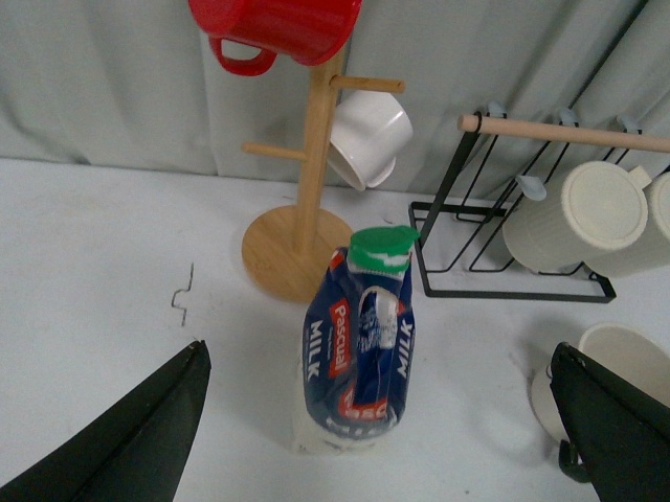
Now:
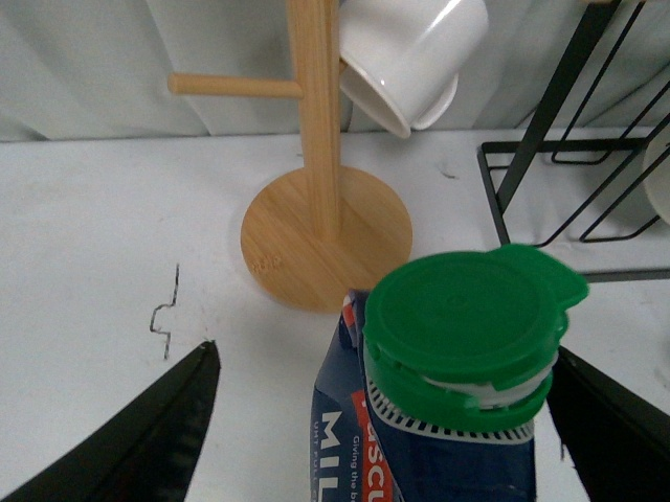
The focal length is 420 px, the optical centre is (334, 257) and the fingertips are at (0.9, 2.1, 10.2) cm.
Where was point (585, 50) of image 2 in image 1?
[464, 155]
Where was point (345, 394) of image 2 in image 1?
[326, 310]
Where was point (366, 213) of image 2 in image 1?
[330, 240]
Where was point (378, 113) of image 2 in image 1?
[346, 175]
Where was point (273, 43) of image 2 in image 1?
[280, 123]
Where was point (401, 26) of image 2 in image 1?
[364, 128]
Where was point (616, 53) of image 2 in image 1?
[488, 157]
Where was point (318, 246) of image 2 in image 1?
[296, 258]
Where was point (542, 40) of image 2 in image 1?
[449, 143]
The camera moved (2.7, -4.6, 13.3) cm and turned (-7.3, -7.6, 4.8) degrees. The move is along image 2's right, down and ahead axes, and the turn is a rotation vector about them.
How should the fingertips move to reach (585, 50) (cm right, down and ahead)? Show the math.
Same point in image 1: (464, 155)
Lens distortion: too large to triangulate
Estimated depth ~ 20.1 cm
Right of the camera ~ 12.2 cm
Down from the camera ~ -10.1 cm
Offset = (right, down, depth) - fingertips = (12.2, -10.1, 20.1) - (0.9, 2.1, 10.2) = (11.3, -12.2, 9.9) cm
Between the fingers? no
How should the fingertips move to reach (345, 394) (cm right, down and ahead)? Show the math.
Same point in image 1: (326, 310)
Lens distortion: small
Corrected for the turn = (326, 310) rotated by (7.3, 7.6, -4.8) degrees = (384, 255)
Disparity in y = 255 - 394 = -139 px
Pixels from centre = 255 - 257 = -2 px
Depth = (focal length * move down - pixels from centre * move ahead) / disparity = (420 * (-4.6) - (-2) * 13.3) / (-139) = (-1932 - (-26.6)) / (-139) = -1905.4 / (-139) = 13.7 cm
Right of the camera = (x - centre x) * depth / focal length = (345 - 334) * 13.7 / 420 = 0.4 cm
Down from the camera = (y - centre y) * depth / focal length = (394 - 257) * 13.7 / 420 = 4.5 cm
Offset = (right, down, depth) - fingertips = (0.4, 4.5, 13.7) - (0.9, 2.1, 10.2) = (-0.5, 2.4, 3.5) cm
Between the fingers? no
